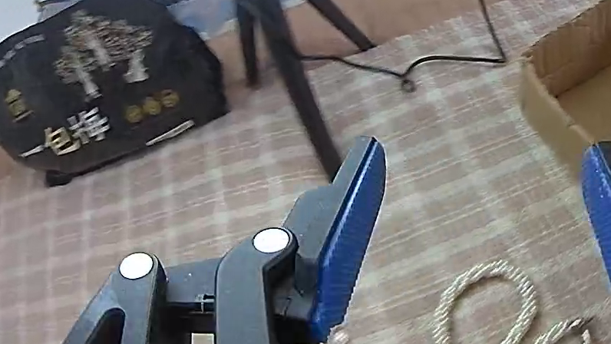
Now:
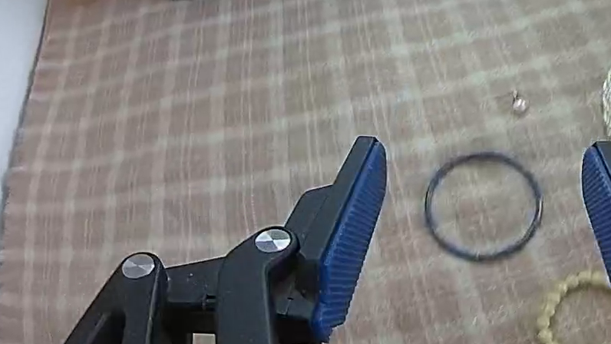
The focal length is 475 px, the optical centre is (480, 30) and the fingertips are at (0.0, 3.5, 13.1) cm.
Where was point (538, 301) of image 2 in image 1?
out of view
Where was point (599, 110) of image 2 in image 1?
[432, 341]
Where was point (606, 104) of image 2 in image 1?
[439, 333]
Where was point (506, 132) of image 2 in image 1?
out of view
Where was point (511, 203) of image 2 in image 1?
out of view
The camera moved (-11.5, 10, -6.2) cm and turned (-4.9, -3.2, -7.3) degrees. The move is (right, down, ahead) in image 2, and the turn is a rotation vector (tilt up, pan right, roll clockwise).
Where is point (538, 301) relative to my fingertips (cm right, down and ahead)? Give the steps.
Match in image 1: out of view, so can't triangulate
Estimated depth ≈ 22.5 cm
Right of the camera ≈ 3.1 cm
Down from the camera ≈ 14.6 cm
From the fingertips = (right, down, depth) - fingertips = (3.1, 14.6, 22.5) - (0.0, 3.5, 13.1) = (3.1, 11.1, 9.4) cm
Would the fingertips close on that exact spot? no
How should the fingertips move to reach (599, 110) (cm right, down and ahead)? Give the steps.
Match in image 1: (432, 341)
Lens distortion: too large to triangulate
Estimated depth ≈ 30.7 cm
Right of the camera ≈ 8.0 cm
Down from the camera ≈ 5.4 cm
From the fingertips = (right, down, depth) - fingertips = (8.0, 5.4, 30.7) - (0.0, 3.5, 13.1) = (8.0, 1.9, 17.6) cm
Would the fingertips close on that exact spot? no
